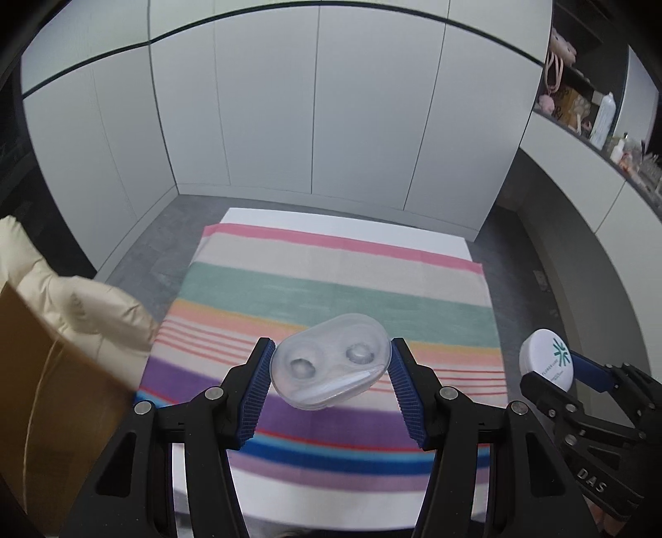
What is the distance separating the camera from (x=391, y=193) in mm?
1128

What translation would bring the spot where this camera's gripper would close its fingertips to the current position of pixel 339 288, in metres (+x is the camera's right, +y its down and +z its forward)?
(0.016, -0.021, 0.275)

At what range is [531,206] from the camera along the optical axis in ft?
4.30

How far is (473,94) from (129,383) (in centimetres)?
132.1

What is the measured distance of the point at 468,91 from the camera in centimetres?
66.3

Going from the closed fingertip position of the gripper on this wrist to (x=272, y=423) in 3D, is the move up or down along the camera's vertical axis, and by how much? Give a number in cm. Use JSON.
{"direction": "down", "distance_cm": 14.2}

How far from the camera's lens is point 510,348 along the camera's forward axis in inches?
32.73

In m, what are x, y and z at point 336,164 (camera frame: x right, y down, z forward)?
(0.032, -0.526, 1.070)

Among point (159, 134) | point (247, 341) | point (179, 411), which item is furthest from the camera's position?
point (159, 134)

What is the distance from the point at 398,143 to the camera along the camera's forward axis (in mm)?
928

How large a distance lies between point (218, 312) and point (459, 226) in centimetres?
121.5

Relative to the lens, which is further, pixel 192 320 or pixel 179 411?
pixel 192 320

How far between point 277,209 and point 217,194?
1.322 ft

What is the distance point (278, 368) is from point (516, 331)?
3.820 feet

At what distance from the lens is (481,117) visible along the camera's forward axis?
0.73 m

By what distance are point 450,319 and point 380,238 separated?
20.8cm

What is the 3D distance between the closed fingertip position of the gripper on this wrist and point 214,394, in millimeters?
70

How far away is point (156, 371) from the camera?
288 mm

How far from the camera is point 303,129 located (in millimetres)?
962

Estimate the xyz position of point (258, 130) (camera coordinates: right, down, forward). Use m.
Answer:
(-0.323, -0.684, 0.991)

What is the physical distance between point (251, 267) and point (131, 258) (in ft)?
3.48

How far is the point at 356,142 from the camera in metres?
0.97

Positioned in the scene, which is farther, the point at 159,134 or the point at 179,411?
the point at 159,134

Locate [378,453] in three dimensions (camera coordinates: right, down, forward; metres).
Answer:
(0.060, 0.211, 0.252)

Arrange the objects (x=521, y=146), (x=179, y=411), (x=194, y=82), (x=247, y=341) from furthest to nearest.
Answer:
(x=194, y=82), (x=521, y=146), (x=247, y=341), (x=179, y=411)

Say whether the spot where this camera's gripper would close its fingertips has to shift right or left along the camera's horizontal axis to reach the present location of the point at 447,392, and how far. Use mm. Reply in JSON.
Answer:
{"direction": "right", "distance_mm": 40}

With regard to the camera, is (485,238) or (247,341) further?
(485,238)
